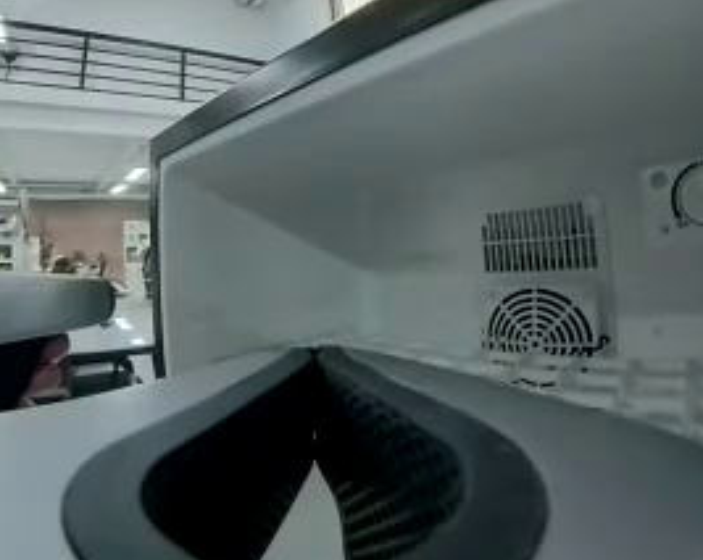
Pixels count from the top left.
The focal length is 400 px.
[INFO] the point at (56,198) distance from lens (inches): 179.4
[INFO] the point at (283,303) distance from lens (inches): 13.5
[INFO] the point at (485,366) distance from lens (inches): 12.8
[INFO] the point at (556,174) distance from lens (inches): 10.6
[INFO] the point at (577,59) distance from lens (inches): 3.9
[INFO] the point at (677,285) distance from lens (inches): 9.0
